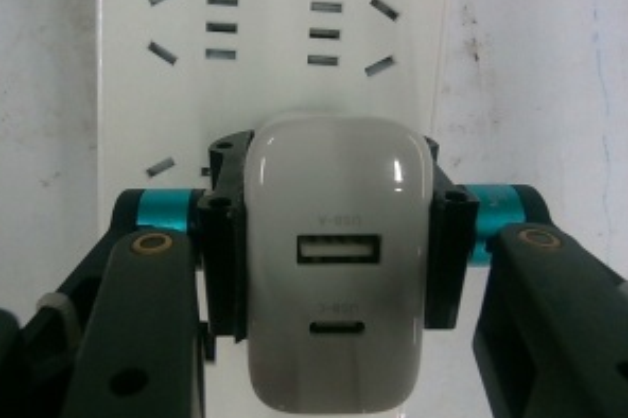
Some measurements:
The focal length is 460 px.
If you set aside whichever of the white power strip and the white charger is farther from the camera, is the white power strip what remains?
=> no
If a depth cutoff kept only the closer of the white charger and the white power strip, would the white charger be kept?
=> yes
